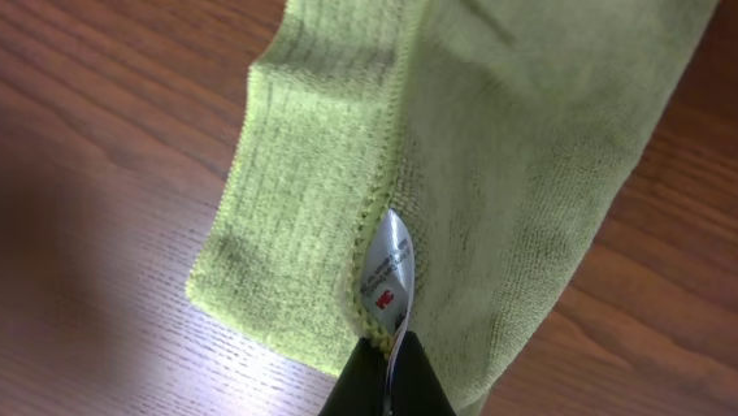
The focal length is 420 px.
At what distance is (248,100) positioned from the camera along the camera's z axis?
207 millimetres

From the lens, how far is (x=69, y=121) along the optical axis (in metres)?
0.219

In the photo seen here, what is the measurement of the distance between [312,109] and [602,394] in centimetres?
20.3

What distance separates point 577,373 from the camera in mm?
208

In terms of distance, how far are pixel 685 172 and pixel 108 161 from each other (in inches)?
11.16

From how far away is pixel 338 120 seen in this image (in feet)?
0.663

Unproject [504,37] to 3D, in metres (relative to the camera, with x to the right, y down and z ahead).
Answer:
(0.061, -0.077, 0.188)

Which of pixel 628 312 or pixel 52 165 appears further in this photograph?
pixel 52 165

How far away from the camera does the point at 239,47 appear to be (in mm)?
206

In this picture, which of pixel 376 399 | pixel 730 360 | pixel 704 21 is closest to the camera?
pixel 376 399

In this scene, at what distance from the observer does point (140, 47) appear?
21.1cm

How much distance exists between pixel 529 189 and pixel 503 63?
58 mm

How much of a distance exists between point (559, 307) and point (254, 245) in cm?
15.6

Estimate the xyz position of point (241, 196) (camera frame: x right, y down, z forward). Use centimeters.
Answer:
(-6.4, -0.6, 21.4)

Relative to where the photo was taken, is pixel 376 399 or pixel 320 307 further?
pixel 320 307

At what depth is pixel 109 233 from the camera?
224 millimetres

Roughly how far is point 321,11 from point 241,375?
0.623ft

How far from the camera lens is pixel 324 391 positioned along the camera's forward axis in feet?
0.731

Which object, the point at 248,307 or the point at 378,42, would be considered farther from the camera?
the point at 248,307

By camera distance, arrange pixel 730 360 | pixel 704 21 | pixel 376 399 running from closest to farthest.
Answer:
pixel 376 399, pixel 704 21, pixel 730 360

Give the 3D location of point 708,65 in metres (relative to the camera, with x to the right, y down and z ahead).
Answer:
(0.155, -0.065, 0.185)

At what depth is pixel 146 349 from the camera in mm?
230

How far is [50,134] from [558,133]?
25.3cm
